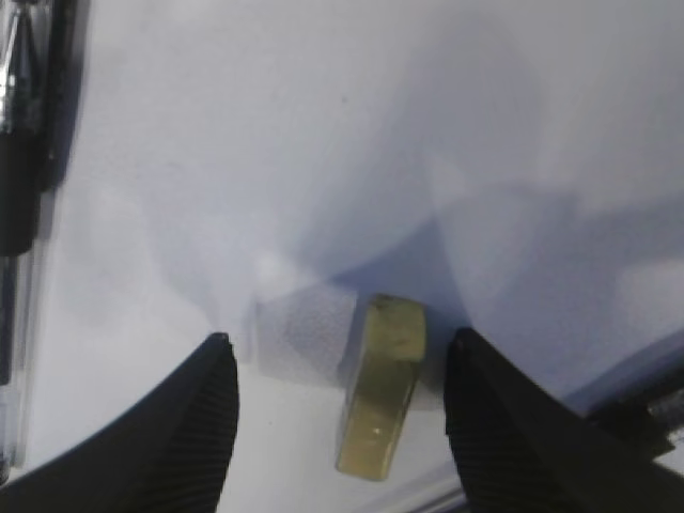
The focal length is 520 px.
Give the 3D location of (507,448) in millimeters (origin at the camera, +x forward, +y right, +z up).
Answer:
(83, 26, -33)

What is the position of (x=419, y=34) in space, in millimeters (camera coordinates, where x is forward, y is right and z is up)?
(96, 14, 37)

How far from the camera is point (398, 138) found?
104mm

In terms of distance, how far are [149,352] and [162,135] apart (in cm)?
5.9

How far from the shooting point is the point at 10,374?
0.143m

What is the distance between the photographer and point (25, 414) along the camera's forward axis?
15.4cm

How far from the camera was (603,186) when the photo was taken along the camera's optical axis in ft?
0.331

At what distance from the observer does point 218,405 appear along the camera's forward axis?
10.1 centimetres

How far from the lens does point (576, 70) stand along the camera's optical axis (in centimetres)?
9.4

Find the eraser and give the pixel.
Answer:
[382, 386]

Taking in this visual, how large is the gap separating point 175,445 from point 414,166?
0.066 metres

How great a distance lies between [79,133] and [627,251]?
11.8cm

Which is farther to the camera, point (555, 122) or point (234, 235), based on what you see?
point (234, 235)

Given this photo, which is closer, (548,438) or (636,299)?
(548,438)

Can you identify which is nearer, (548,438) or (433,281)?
(548,438)

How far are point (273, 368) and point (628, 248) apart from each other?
85 millimetres

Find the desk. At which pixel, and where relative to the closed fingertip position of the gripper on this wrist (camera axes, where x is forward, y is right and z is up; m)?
(320, 129), offset (-0.015, -0.004, 0.047)

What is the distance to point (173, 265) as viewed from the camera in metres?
0.126

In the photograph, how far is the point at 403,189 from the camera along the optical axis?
0.108m
